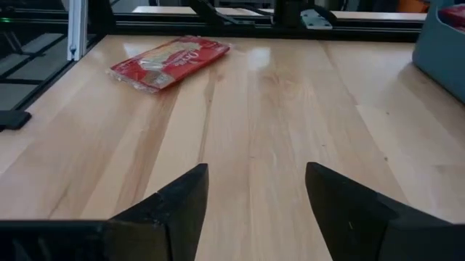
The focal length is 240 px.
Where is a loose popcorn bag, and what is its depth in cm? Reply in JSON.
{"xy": [171, 61], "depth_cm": 34.7}
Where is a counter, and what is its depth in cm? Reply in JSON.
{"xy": [276, 109], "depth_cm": 29.3}
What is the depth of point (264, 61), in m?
0.382
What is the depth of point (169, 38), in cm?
44.3
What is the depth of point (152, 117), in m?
0.280
